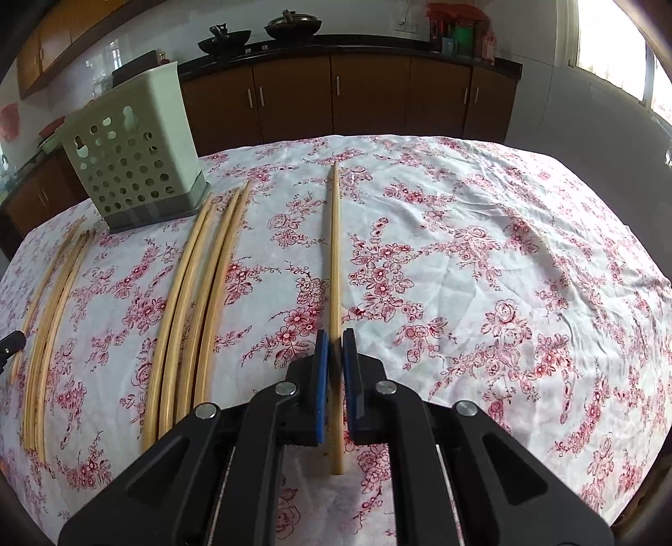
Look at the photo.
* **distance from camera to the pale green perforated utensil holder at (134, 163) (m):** 0.16
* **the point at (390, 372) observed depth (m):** 0.12
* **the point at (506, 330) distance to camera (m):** 0.13
